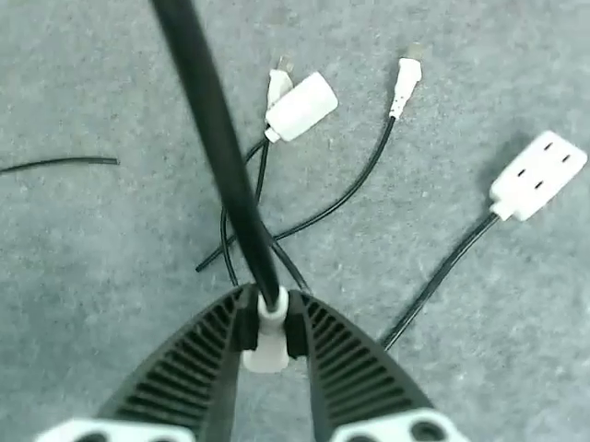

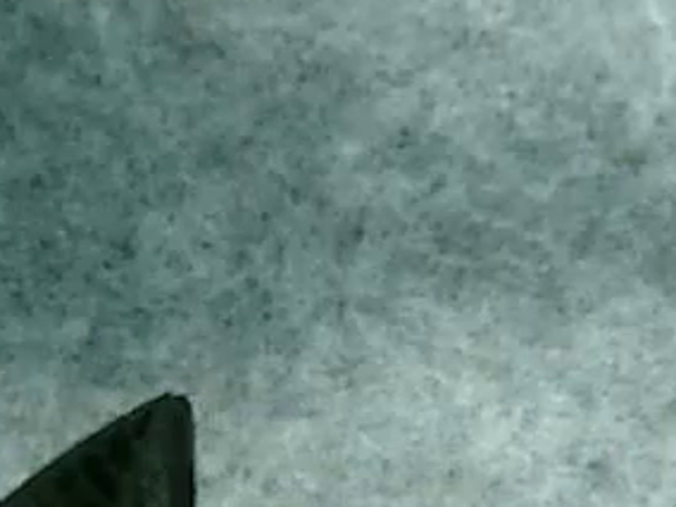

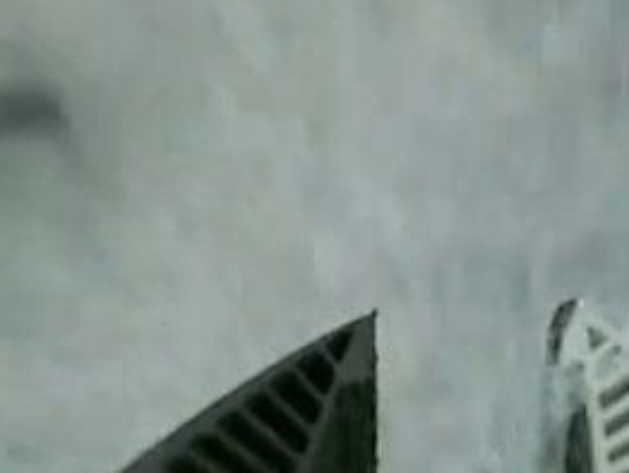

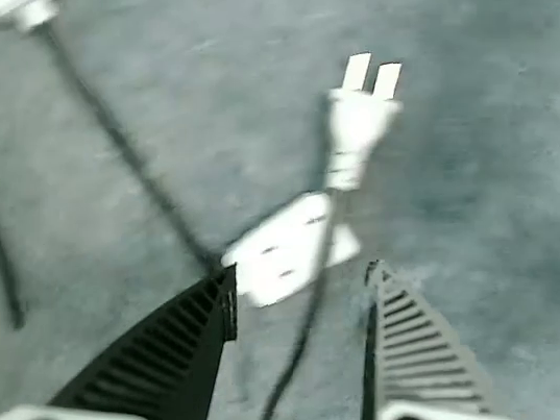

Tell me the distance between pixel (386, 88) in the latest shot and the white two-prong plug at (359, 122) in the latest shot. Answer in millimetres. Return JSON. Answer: {"estimate_mm": 19}
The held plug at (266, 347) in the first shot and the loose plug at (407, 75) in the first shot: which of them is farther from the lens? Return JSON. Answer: {"estimate": "loose plug"}
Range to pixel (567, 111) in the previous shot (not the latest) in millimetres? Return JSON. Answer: {"estimate_mm": 234}
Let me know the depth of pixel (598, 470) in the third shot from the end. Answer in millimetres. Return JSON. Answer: {"estimate_mm": 134}
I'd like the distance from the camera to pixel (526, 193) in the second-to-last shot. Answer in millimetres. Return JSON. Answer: {"estimate_mm": 238}
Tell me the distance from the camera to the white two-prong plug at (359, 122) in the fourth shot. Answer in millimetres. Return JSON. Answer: {"estimate_mm": 186}
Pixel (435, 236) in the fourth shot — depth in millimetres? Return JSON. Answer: {"estimate_mm": 209}
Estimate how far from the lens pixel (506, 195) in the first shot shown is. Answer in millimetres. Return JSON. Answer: {"estimate_mm": 245}
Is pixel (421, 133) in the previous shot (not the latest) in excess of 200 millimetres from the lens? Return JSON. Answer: {"estimate": true}
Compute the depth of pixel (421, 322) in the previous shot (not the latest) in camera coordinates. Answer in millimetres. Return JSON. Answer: {"estimate_mm": 246}
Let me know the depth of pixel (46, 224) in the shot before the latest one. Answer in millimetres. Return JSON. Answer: {"estimate_mm": 267}
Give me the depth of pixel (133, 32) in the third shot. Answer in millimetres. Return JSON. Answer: {"estimate_mm": 257}
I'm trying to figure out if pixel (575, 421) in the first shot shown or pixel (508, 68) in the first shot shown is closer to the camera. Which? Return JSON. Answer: {"estimate": "pixel (575, 421) in the first shot shown"}
